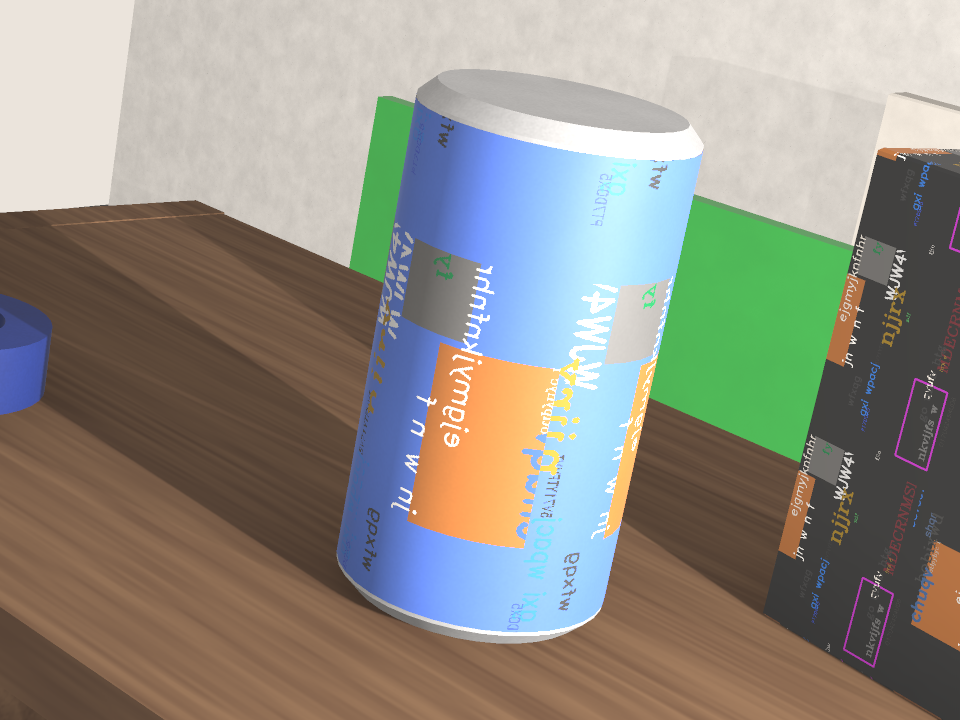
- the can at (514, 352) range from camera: 16.5 inches
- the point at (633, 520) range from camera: 21.1 inches
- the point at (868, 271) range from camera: 18.0 inches
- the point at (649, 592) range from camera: 19.3 inches
